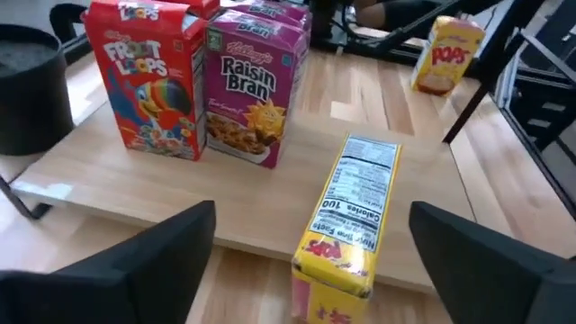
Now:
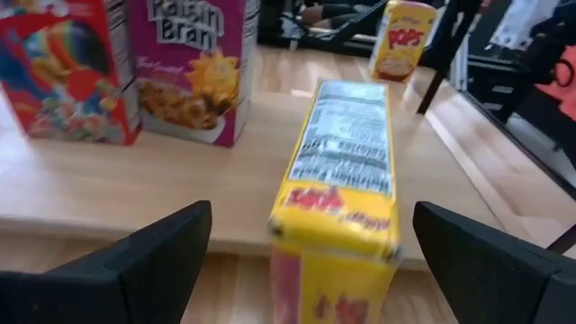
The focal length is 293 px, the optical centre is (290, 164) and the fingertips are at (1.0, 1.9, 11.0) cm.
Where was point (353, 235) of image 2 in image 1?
[343, 277]
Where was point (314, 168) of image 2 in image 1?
[327, 225]
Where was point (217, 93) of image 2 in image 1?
[266, 130]
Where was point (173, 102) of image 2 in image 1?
[232, 131]
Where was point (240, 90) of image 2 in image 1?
[284, 130]
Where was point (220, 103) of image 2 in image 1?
[268, 138]
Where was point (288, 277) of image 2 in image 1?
[302, 293]
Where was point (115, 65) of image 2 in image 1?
[194, 108]
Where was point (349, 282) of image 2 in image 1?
[339, 303]
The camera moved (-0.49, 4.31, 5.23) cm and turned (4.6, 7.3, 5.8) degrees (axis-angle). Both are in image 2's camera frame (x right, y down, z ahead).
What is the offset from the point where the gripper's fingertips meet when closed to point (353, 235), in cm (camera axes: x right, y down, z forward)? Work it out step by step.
Same point in image 1: (343, 277)
Lens distortion: small
Corrected for the turn = (343, 277) rotated by (-4.6, -7.3, -5.8) degrees = (319, 298)
Shift in y = 298 - 235 = 63 px
Pixels from centre = 298 - 164 = 134 px
Depth = (focal length * move down - pixels from centre * move ahead) / shift = (293 * 4.31 - 134 * 5.23) / 63 = (1262.83 - 700.82) / 63 = 562.01 / 63 = 8.9 cm
Right of the camera = (x - centre x) * depth / focal length = (353 - 290) * 8.9 / 293 = 1.9 cm
Down from the camera = (y - centre y) * depth / focal length = (235 - 164) * 8.9 / 293 = 2.2 cm
From the fingertips = (right, down, depth) - fingertips = (1.9, 2.2, 8.9) - (1.0, 1.9, 11.0) = (0.9, 0.3, -2.1) cm
Between the fingers? yes
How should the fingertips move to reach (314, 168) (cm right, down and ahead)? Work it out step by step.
Same point in image 1: (327, 225)
Lens distortion: small
Corrected for the turn = (327, 225) rotated by (-4.6, -7.3, -5.8) degrees = (297, 247)
Shift in y = 247 - 168 = 79 px
Pixels from centre = 247 - 164 = 83 px
Depth = (focal length * move down - pixels from centre * move ahead) / shift = (293 * 4.31 - 83 * 5.23) / 79 = (1262.83 - 434.09) / 79 = 828.74 / 79 = 10.5 cm
Right of the camera = (x - centre x) * depth / focal length = (314 - 290) * 10.5 / 293 = 0.9 cm
Down from the camera = (y - centre y) * depth / focal length = (168 - 164) * 10.5 / 293 = 0.1 cm
From the fingertips = (right, down, depth) - fingertips = (0.9, 0.1, 10.5) - (1.0, 1.9, 11.0) = (-0.1, -1.8, -0.5) cm
Between the fingers? no
